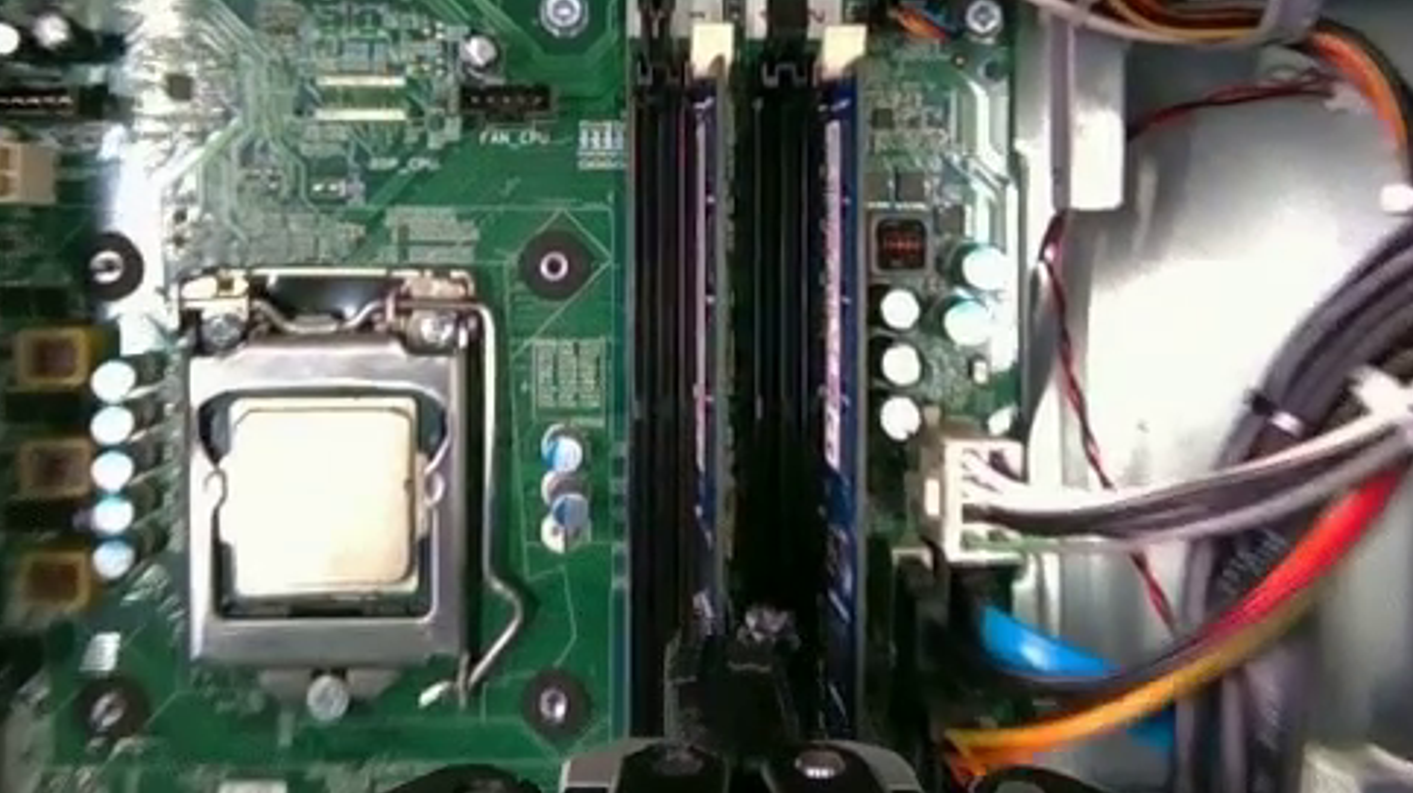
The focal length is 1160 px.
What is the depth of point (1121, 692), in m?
0.16
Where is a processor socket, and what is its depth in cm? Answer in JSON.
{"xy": [317, 519], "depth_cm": 19.2}
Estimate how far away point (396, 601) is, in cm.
19.3
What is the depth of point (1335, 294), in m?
0.16
